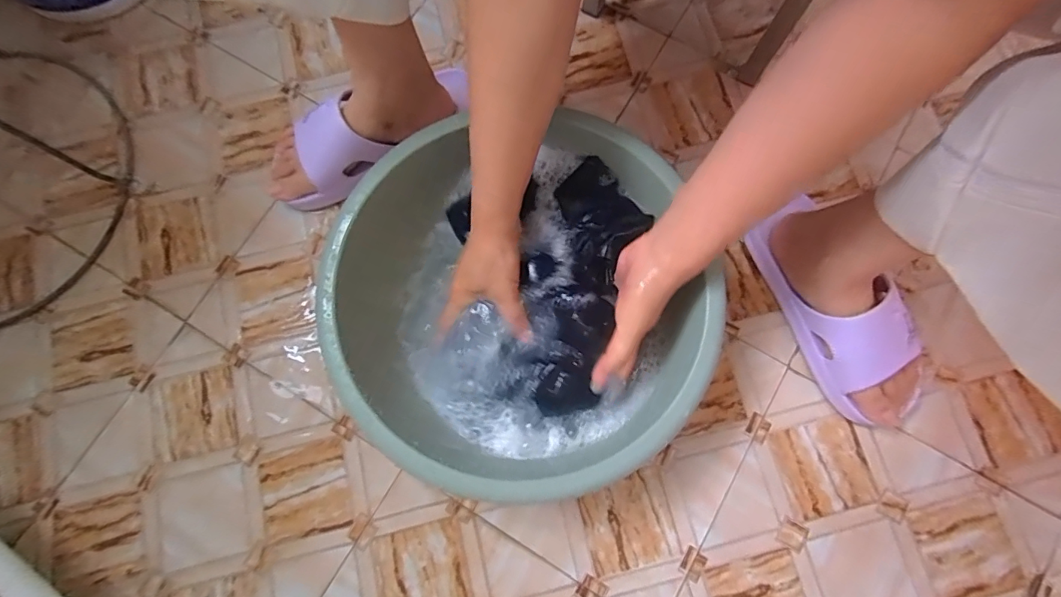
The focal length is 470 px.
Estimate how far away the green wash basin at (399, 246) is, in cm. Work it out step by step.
Opposite edges: (314, 304), (725, 304)
True size ≈ 40.3 cm
Apparent size = 725 - 314 = 411 px
Distance from the camera = focal length · true size / apparent size = 470 · 40.3 / 411 = 46.1 cm
